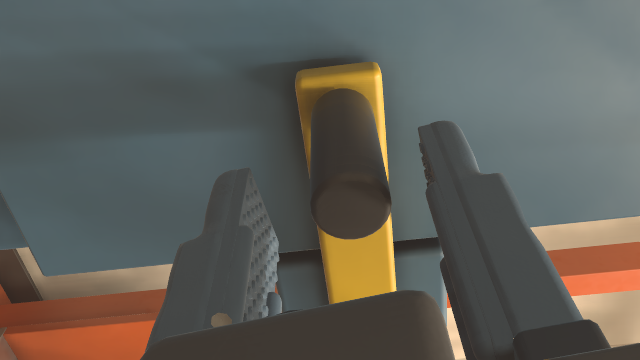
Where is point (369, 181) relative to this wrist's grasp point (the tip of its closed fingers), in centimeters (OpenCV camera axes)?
(0.6, -0.2, -1.4)

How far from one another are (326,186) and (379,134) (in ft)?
0.204

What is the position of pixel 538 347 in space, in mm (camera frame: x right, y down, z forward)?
(31, 24, 81)

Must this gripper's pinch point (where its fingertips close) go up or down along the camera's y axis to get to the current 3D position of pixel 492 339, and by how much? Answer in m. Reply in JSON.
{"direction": "down", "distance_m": 0.022}

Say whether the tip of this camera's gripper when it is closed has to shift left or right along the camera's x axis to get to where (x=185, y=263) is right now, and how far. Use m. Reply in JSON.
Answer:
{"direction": "left", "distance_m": 0.036}

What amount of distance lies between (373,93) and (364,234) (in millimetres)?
60

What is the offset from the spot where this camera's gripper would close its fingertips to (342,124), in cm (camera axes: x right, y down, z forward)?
(0.0, -1.9, 0.9)

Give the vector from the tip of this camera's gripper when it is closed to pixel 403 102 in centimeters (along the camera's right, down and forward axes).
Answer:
(2.5, -3.1, 5.4)

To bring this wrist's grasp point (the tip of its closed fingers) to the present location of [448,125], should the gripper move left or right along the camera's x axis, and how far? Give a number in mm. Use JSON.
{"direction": "right", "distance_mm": 26}

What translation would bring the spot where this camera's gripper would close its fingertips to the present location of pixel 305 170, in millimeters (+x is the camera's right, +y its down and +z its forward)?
(-13, -6, 70)

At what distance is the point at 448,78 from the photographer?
0.207 metres

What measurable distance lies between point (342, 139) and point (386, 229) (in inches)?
2.96

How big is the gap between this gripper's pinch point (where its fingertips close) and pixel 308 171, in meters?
0.056

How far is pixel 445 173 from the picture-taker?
126mm

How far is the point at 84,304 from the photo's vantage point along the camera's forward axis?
104.2 centimetres

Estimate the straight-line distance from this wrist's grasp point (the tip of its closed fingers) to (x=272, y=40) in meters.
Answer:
0.070

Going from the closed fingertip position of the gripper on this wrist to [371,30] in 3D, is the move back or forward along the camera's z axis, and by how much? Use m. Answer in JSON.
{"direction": "forward", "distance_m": 0.039}

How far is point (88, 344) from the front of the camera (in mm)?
994

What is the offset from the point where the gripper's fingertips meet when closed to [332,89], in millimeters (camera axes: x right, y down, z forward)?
(-2, -33, 34)

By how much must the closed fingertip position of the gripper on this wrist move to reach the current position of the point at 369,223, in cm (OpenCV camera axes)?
(0.7, 1.0, -0.7)
